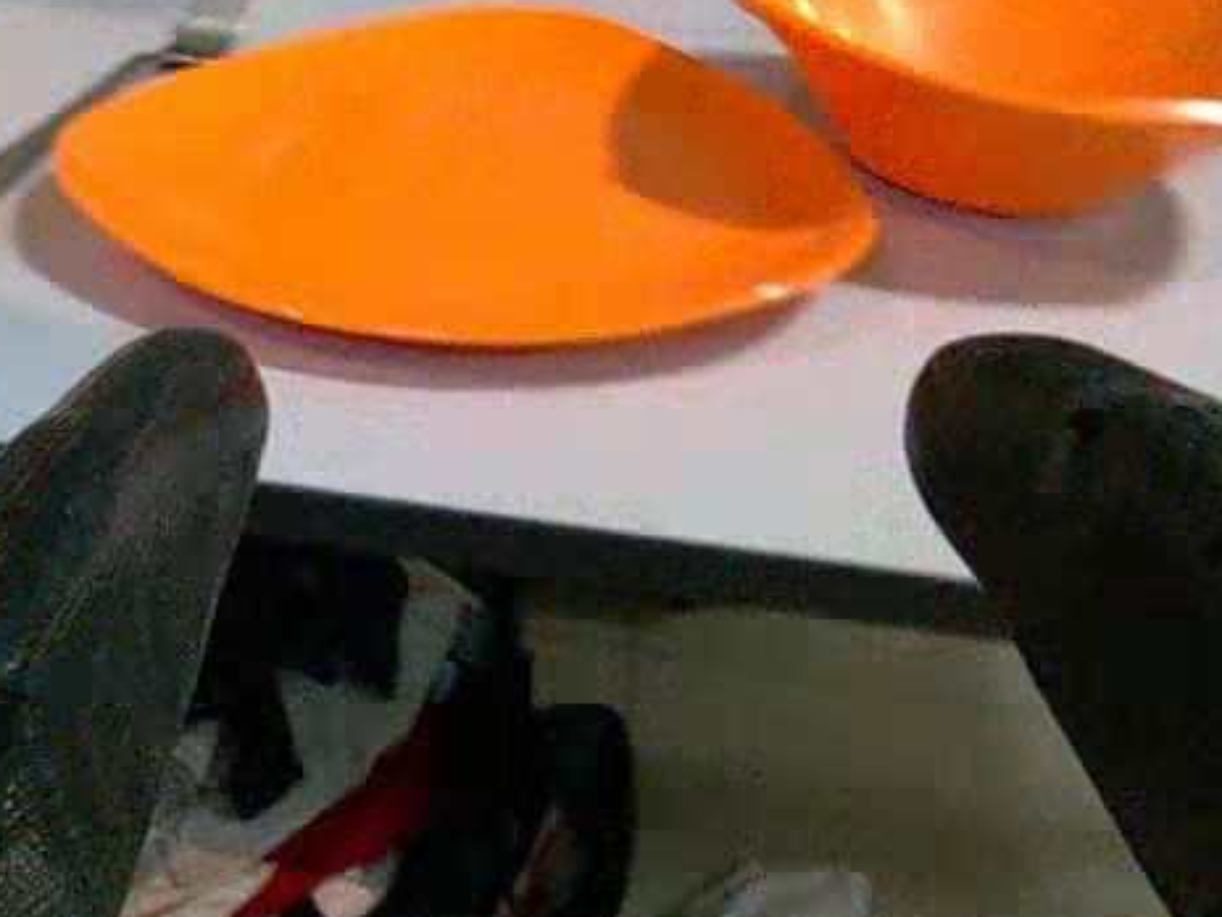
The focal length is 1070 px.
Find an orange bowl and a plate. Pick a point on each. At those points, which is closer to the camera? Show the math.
Orange bowl: pixel (925, 32), depth ≈ 39.4 cm
Plate: pixel (599, 206), depth ≈ 30.6 cm
Depths: 30.6 < 39.4
Closer to the camera: plate
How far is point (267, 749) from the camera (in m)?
0.67
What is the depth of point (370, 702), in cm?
72.1
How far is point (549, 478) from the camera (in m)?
0.21
